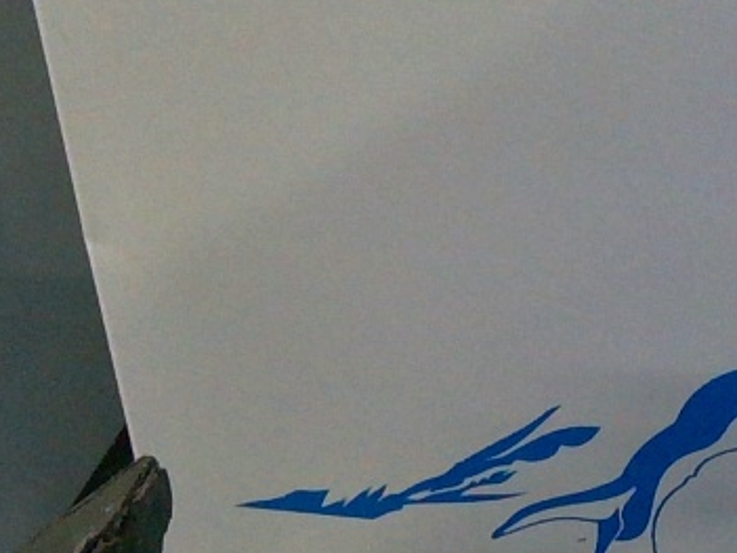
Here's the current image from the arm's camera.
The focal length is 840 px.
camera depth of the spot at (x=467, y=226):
20.8 cm.
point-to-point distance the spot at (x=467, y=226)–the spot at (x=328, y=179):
3.6 cm.
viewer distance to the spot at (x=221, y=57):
20.0 cm.
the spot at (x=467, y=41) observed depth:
18.9 cm.
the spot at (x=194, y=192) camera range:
21.7 cm.
